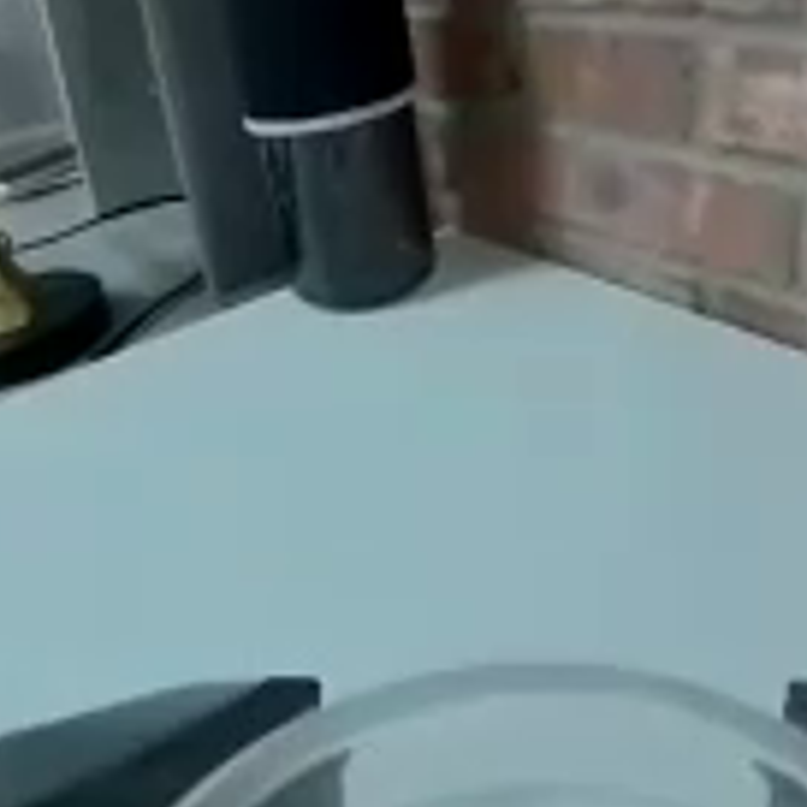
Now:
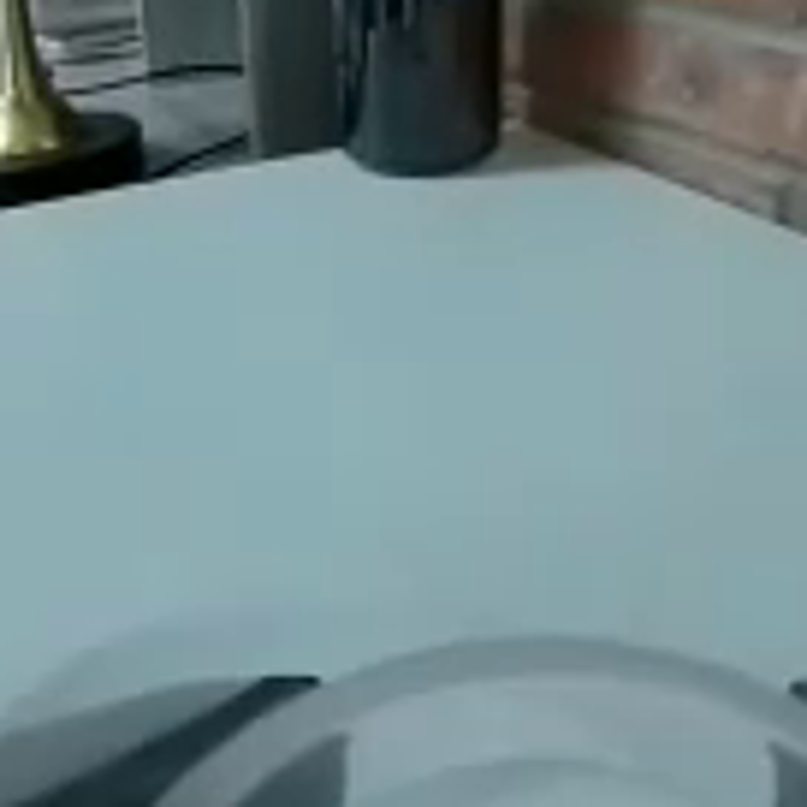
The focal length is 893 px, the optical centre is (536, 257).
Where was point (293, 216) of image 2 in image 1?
[257, 360]
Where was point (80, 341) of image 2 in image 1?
[96, 538]
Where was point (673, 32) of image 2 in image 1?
[577, 148]
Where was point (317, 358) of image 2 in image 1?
[305, 527]
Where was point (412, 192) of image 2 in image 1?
[360, 323]
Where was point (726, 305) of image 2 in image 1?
[652, 414]
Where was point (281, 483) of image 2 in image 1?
[295, 656]
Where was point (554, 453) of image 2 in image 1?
[515, 593]
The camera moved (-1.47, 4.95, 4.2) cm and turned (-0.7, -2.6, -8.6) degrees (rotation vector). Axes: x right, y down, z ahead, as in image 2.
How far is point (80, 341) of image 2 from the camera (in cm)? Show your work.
Same point in image 1: (96, 538)
Lens distortion: too large to triangulate
Depth ≈ 27.8 cm
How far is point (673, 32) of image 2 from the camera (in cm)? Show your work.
Same point in image 1: (577, 148)
Lens distortion: small
Without the rotation = (577, 148) rotated by (0.7, 2.6, 8.6) degrees = (634, 147)
Parallax in y = 147 - 32 = 115 px
Pixels from centre = 147 - 257 = -110 px
Depth = (focal length × move down - pixels from centre × move ahead) / parallax = (893 × 4.95 - (-110) × 4.2) / 115 = (4420.35 - (-462)) / 115 = 4882.35 / 115 = 42.5 cm
